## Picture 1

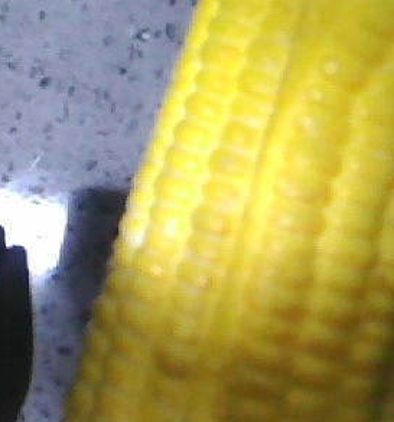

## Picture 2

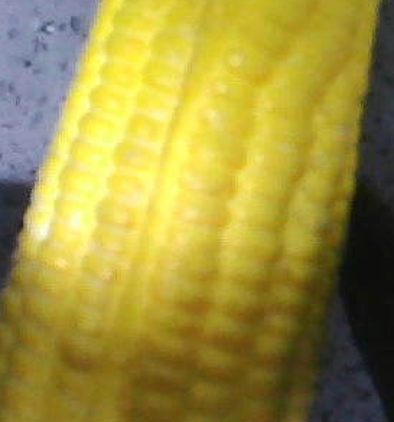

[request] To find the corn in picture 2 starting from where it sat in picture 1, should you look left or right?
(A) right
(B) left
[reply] B
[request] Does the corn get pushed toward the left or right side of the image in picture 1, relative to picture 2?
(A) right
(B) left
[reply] A
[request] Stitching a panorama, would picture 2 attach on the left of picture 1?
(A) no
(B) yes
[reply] A
